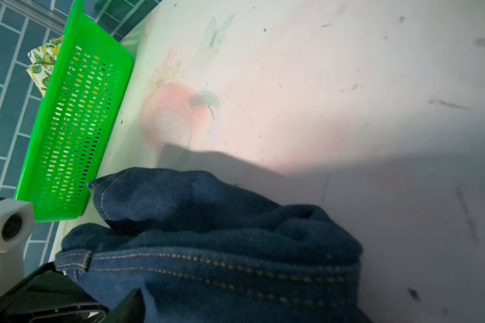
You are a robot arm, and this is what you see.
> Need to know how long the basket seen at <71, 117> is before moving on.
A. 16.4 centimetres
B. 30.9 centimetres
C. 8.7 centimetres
B.
